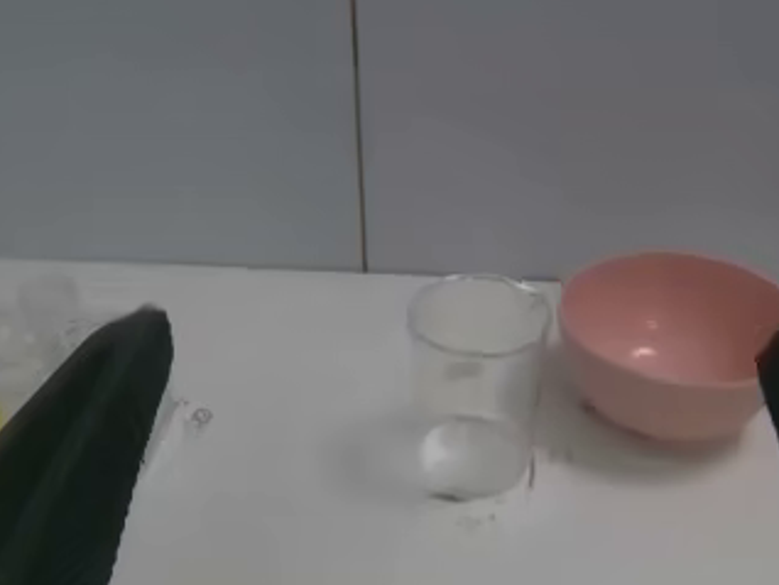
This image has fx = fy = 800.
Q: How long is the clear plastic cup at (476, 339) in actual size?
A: 127 millimetres
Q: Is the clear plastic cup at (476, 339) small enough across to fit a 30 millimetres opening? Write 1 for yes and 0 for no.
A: 0
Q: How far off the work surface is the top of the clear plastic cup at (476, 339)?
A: 96 millimetres
